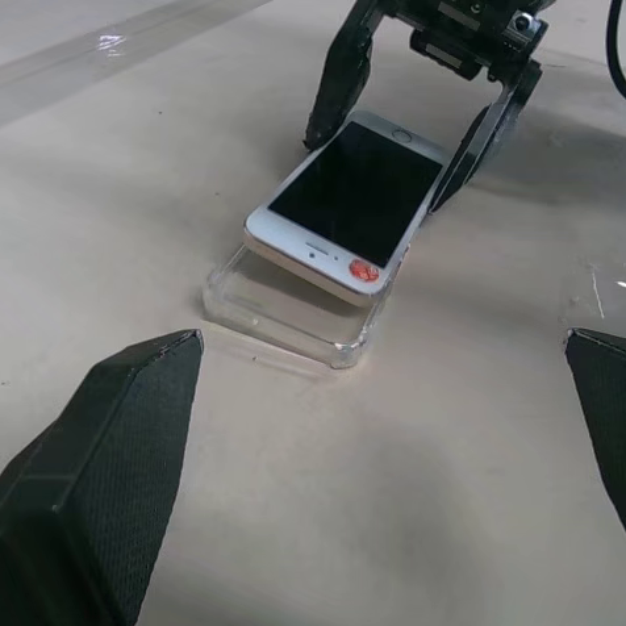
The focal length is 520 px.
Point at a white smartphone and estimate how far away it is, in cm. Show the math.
Location: (338, 224)
Edge pixels: (294, 172), (411, 233)
Span in pixels = √((411 − 294)² + (233 − 172)²) = 132 px
Real span ≈ 5.5 cm
Depth = focal length × real span / span in pixels = 520 × 5.5 / 132 = 21.7 cm
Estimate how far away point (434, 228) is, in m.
0.234
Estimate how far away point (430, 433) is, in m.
0.156
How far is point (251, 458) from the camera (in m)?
0.143
